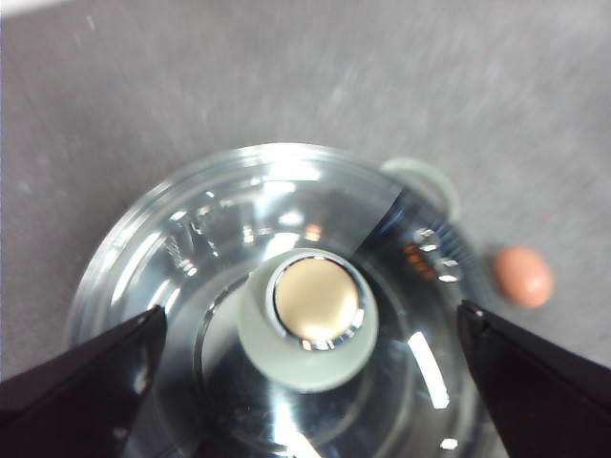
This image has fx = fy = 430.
will need to grip the knob, how wide is it
(in mm) No need to be exact. Format: JSON

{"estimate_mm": 39}

Okay, the egg versus the knob: which one's closer to the camera? Format: JSON

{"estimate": "knob"}

